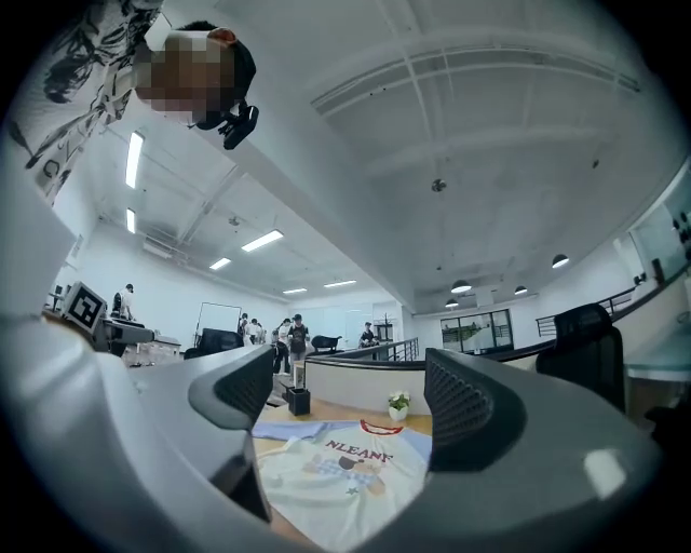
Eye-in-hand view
Query: I'd like the distance from the camera to the spot at pixel (461, 163).
Result: 2.05 m.
Query: How far is the spot at pixel (251, 231) from me, looking through this camera?
Result: 3.79 m.
Query: How far is the spot at pixel (362, 205) from where the picture was taken?
Result: 2.28 m.
